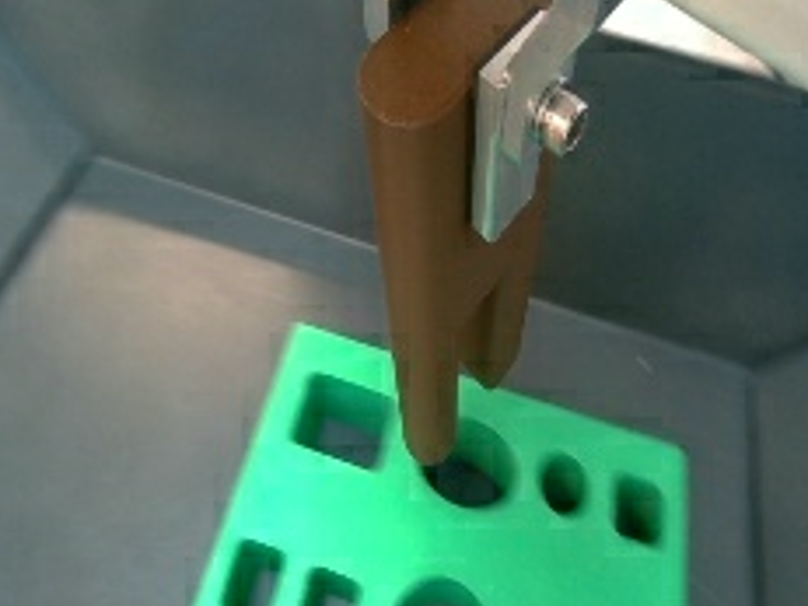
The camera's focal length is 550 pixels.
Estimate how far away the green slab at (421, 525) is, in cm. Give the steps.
Physical size ≈ 24.1 cm
Opposite edges: (225, 525), (683, 525)
Size in the image = 683 - 225 = 458 px
Depth = focal length · physical size / size in the image = 550 · 24.1 / 458 = 28.9 cm
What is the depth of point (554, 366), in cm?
38.5
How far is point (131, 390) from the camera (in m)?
0.37
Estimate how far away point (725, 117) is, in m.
0.31
